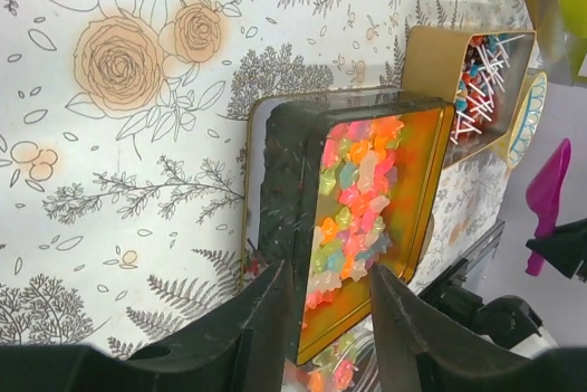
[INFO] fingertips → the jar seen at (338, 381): 26.2 cm
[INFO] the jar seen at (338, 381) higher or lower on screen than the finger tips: lower
